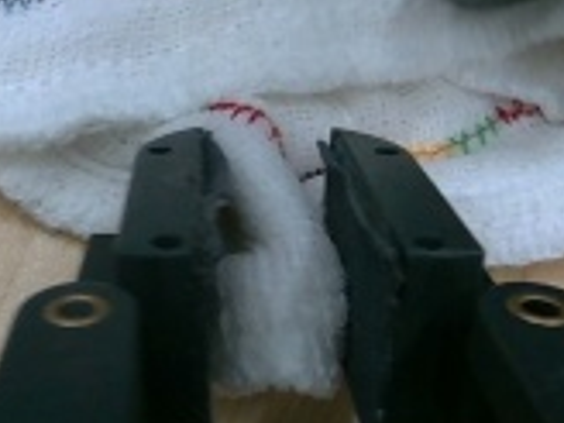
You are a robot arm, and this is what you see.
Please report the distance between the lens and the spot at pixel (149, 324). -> The depth at the spot at pixel (149, 324) is 7.0cm.
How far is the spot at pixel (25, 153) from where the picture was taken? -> The depth at the spot at pixel (25, 153) is 10.3cm.
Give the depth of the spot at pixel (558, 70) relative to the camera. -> The image puts the spot at pixel (558, 70) at a depth of 10.9cm.
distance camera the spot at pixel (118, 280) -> The estimated depth of the spot at pixel (118, 280) from the camera is 6.9cm.
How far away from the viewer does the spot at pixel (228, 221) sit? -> The spot at pixel (228, 221) appears at a camera distance of 9.1cm.
